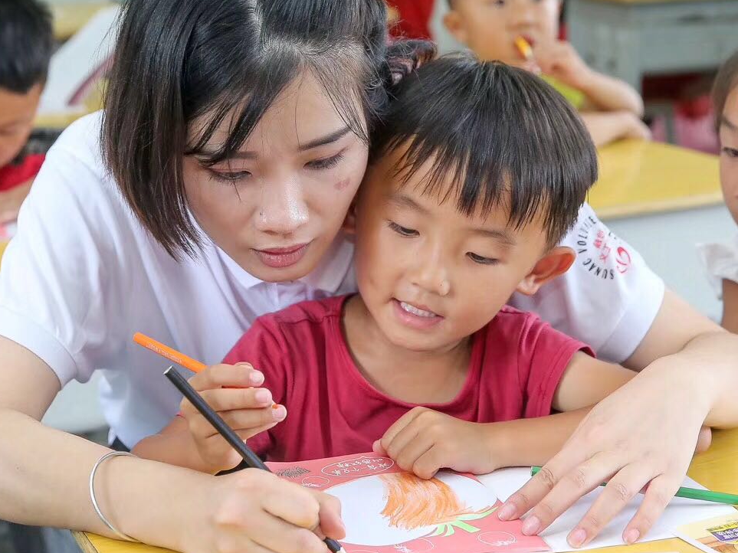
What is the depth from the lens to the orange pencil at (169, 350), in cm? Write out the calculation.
Edges: (133, 336), (203, 370)
Actual span across the line of sight ≈ 6.1 cm
Span in the image = √((203 - 133)² + (370 - 336)²) = 78 px
Focal length ≈ 1310 px
Distance from the camera = focal length × actual span / span in the image = 1310 × 6.1 / 78 = 102.4 cm
